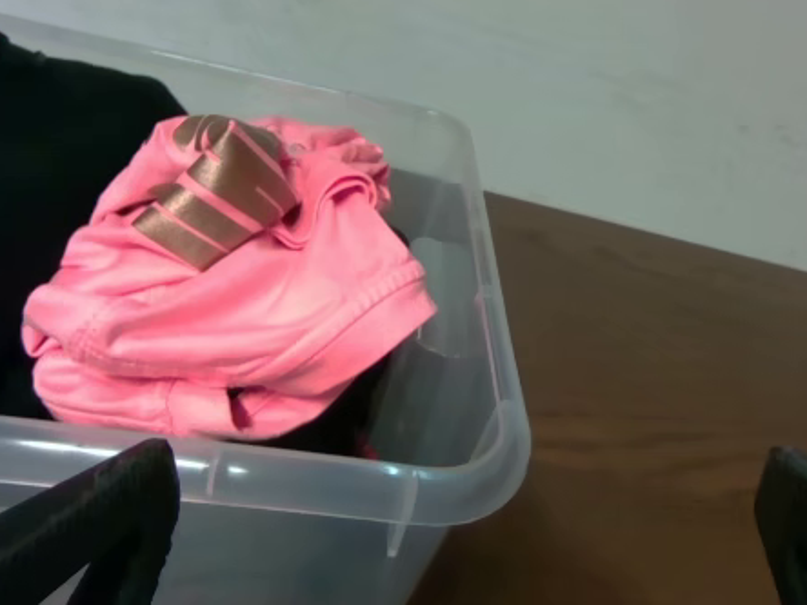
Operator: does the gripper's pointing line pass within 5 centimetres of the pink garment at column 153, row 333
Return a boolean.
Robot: False
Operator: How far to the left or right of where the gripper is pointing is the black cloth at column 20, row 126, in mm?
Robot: Roughly 166 millimetres to the left.
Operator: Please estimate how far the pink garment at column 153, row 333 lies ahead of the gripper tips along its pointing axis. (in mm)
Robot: Approx. 67 millimetres.
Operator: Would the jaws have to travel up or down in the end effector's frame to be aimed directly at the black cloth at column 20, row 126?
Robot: Go up.
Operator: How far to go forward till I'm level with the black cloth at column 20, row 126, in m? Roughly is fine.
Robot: 0.15 metres.
